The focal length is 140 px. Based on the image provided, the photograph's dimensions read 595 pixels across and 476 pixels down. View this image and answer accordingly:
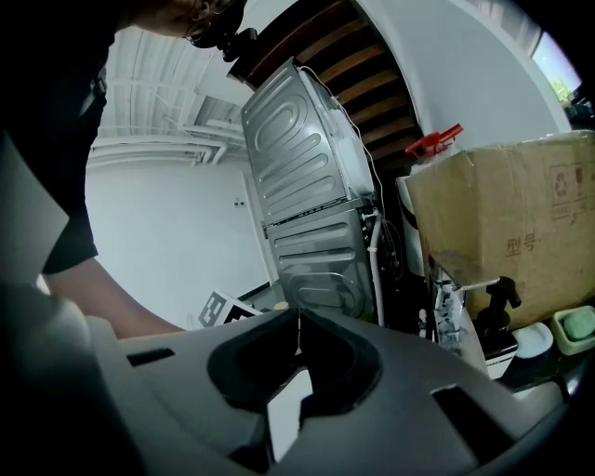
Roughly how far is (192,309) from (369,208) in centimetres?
215.3

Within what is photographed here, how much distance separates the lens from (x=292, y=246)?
66.5cm

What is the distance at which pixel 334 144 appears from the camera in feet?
1.507

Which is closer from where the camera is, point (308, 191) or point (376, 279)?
point (376, 279)

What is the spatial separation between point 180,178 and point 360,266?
2.362m

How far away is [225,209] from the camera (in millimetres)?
1993

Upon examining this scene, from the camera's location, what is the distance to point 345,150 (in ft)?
1.511

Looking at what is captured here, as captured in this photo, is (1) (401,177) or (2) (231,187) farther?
(2) (231,187)

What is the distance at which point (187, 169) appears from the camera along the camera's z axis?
161.1cm

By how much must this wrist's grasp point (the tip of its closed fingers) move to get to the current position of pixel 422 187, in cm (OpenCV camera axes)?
(30.1, -17.4, 15.3)

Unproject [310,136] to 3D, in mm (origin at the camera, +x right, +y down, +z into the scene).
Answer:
(48, -404, 483)

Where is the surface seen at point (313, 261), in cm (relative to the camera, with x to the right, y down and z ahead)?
(6.5, 10.3, 60.5)

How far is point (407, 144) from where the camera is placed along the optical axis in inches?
50.19

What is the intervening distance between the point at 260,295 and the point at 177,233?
5.001ft

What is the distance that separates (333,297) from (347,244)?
24.6cm

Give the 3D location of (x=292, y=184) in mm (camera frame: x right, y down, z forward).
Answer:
(-28, -234, 589)

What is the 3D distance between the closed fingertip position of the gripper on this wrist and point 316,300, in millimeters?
595

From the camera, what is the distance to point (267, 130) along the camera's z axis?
0.601m

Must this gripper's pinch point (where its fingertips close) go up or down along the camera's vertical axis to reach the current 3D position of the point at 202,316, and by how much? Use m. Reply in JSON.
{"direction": "down", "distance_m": 0.064}

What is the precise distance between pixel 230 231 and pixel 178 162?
1.326 metres

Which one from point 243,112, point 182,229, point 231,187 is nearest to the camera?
point 243,112

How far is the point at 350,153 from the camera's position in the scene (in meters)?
0.455

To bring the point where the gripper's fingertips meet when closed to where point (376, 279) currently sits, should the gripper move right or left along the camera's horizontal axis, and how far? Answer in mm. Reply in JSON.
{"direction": "right", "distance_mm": 285}

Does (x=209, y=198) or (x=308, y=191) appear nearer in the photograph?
(x=308, y=191)

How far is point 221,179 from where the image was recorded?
1.992m

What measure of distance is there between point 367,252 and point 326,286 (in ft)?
0.780

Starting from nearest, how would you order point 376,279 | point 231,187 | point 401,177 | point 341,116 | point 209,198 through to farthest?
point 376,279
point 341,116
point 401,177
point 209,198
point 231,187
